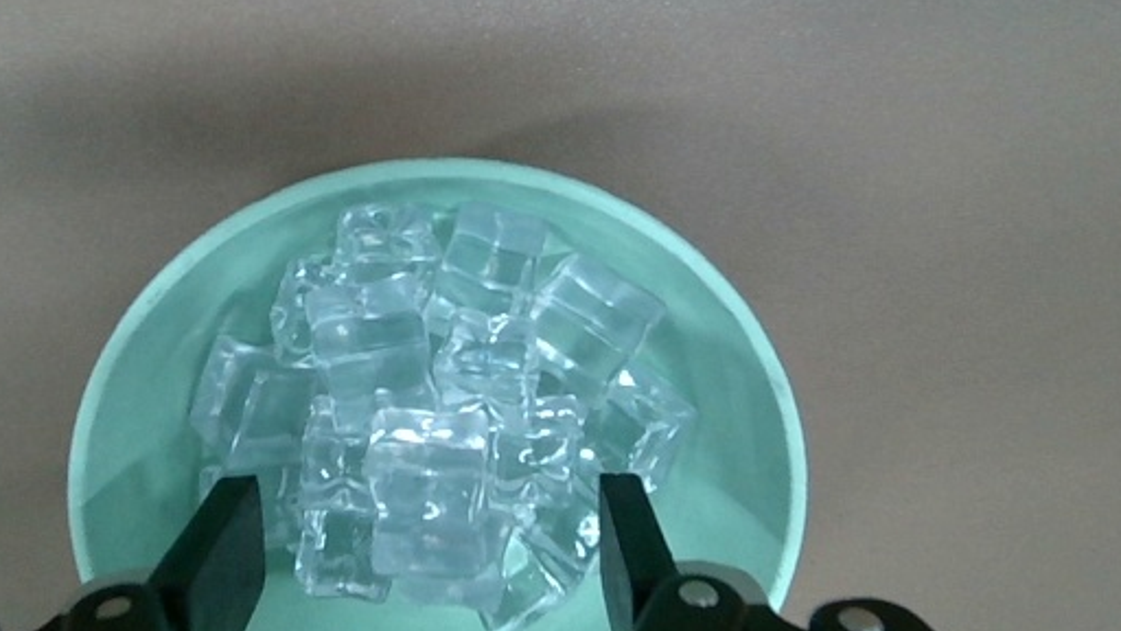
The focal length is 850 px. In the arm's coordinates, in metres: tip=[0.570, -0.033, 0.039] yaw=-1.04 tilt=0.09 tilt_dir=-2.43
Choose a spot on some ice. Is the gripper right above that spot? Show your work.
Ice: pixel (445, 375)
Spot straight below the gripper: (431, 466)
Offset right in the picture: about 0.003 m
Offset up in the picture: about 0.020 m
Picture right, in the arm's axes = (cos(yaw), sin(yaw)) = (cos(-1.04), sin(-1.04)) = (0.506, -0.862)
Picture up, in the arm's axes = (-sin(yaw), cos(yaw)) = (0.862, 0.506)
Move = offset right * picture right + offset up * picture up = 0.003 * (0.506, -0.862) + 0.020 * (0.862, 0.506) = (0.019, 0.008) m
Goal = tip + move = (0.570, -0.033) + (0.019, 0.008) = (0.589, -0.025) m
Distance to move = sqrt(0.019^2 + 0.008^2) = 0.021 m
Lined up (within 0.02 m)? 0.021 >= 0.02, so no
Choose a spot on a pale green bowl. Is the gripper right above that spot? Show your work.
Pale green bowl: pixel (132, 397)
Spot straight below the gripper: (431, 466)
Offset right in the picture: about -0.055 m
Offset up in the picture: about 0.024 m
Picture right, in the arm's axes = (cos(yaw), sin(yaw)) = (cos(-1.04), sin(-1.04)) = (0.506, -0.862)
Picture up, in the arm's axes = (-sin(yaw), cos(yaw)) = (0.862, 0.506)
Move = offset right * picture right + offset up * picture up = -0.055 * (0.506, -0.862) + 0.024 * (0.862, 0.506) = (-0.007, 0.060) m
Goal = tip + move = (0.570, -0.033) + (-0.007, 0.060) = (0.563, 0.027) m
Distance to move = sqrt((-0.007)^2 + 0.060^2) = 0.060 m
Lined up (within 0.02 m)? 0.060 >= 0.02, so no
